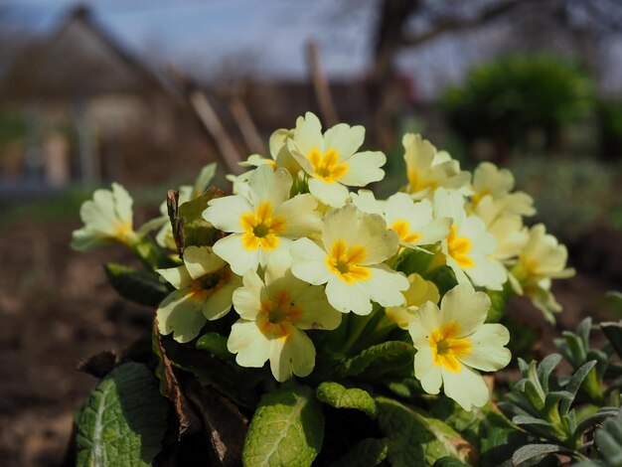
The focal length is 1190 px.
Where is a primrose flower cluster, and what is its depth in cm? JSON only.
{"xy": [352, 255], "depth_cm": 32.9}
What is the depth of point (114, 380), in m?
0.360
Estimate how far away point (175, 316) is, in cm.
34.1
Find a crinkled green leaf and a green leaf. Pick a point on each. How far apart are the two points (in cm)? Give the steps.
Crinkled green leaf: at (217, 373), depth ≈ 35.1 cm
Green leaf: at (378, 361), depth ≈ 34.9 cm
Offset across the image ≈ 4.8 cm
Depth offset = 35.1 - 34.9 = 0.2 cm
Total distance = √(offset across the image² + depth offset²) = √(4.8² + 0.2²) = 4.8 cm
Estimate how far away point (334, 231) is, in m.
0.327
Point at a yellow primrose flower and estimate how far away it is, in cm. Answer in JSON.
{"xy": [458, 346], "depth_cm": 33.8}
